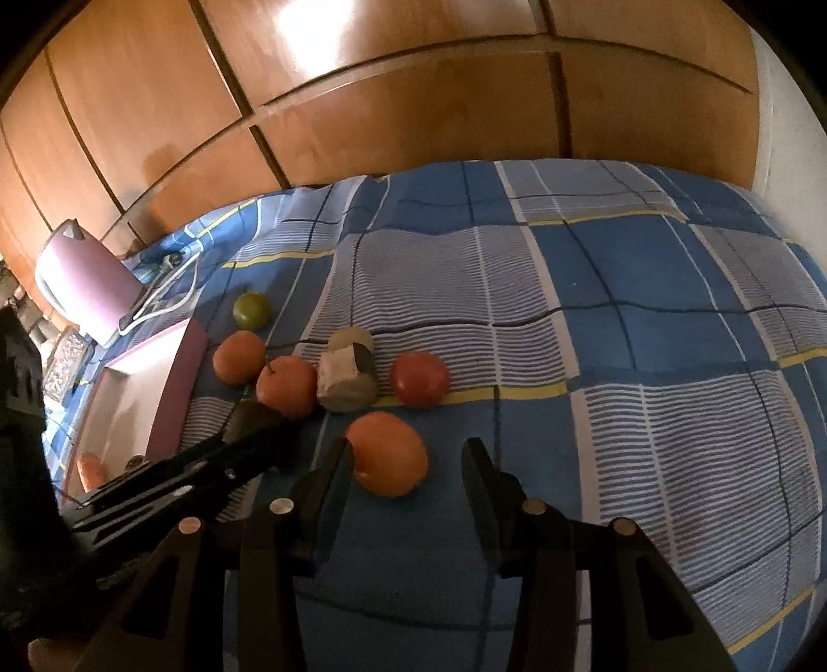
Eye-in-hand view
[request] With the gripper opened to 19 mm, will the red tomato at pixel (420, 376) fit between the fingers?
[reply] no
